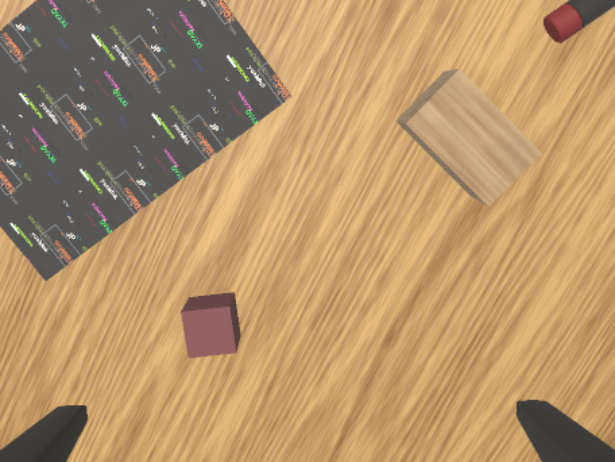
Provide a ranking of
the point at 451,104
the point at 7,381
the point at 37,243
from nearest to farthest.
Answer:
the point at 451,104 < the point at 37,243 < the point at 7,381

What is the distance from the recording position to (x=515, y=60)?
0.390m

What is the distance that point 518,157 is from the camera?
0.361 meters

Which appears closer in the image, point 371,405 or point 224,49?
point 224,49

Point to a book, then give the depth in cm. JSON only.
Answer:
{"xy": [95, 110], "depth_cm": 38.1}

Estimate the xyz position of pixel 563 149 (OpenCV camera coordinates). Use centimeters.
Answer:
(15.4, -4.9, 40.0)

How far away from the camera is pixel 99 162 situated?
38.8cm

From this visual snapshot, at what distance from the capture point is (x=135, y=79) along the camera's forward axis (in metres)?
0.378

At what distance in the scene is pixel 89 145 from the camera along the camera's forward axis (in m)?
0.385

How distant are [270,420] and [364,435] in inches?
2.50

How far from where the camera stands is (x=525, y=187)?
40.5 cm

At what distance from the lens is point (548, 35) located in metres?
0.387

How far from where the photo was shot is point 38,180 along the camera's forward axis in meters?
0.389

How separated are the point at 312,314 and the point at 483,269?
111 millimetres

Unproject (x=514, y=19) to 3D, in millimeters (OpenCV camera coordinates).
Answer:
(120, -123, 385)

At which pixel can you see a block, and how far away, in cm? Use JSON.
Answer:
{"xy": [468, 137], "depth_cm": 35.9}

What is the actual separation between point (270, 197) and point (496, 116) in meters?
0.140

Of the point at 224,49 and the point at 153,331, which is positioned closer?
the point at 224,49

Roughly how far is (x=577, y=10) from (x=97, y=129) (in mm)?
280
